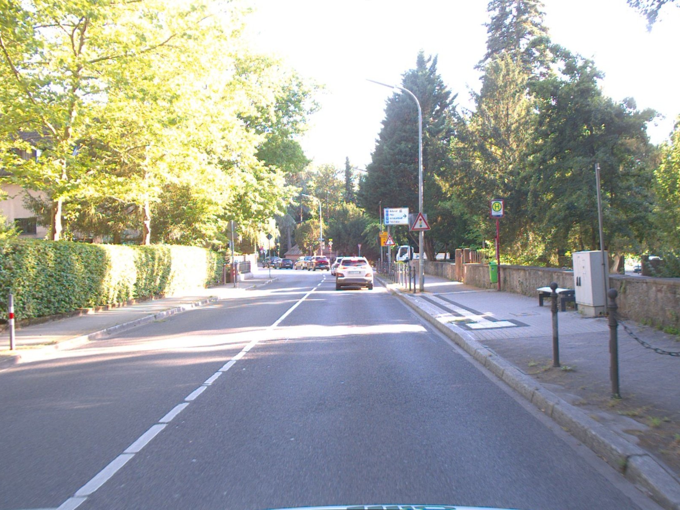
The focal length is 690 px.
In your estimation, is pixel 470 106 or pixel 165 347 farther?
pixel 470 106

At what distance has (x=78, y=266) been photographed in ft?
61.7

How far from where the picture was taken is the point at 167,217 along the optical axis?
124 feet

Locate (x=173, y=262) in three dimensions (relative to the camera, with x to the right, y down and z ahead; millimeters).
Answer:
(-6963, 309, 29032)

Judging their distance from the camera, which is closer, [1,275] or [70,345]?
[70,345]

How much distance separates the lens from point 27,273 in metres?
16.0

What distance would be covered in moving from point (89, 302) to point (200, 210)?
60.5 feet

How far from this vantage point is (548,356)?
9.79m

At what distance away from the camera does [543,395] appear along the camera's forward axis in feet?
24.0

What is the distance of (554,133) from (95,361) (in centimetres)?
1679

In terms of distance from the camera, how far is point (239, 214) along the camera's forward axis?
48249mm

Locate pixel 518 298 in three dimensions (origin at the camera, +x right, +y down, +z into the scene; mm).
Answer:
(5410, 1257, 20668)

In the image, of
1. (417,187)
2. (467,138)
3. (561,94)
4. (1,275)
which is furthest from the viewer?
(417,187)

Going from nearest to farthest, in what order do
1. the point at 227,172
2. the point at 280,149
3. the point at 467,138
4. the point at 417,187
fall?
the point at 467,138 < the point at 227,172 < the point at 280,149 < the point at 417,187

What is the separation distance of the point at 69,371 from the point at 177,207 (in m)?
28.2

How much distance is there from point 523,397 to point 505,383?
0.88 metres

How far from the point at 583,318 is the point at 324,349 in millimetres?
5464

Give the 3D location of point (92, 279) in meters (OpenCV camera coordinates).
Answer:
(-7.06, 0.67, 19.87)

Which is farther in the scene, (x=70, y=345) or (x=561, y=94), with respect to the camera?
(x=561, y=94)

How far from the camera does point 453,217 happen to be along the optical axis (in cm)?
5098

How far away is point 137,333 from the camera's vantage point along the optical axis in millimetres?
15973

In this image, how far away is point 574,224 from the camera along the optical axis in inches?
877

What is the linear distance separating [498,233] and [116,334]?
1694 centimetres
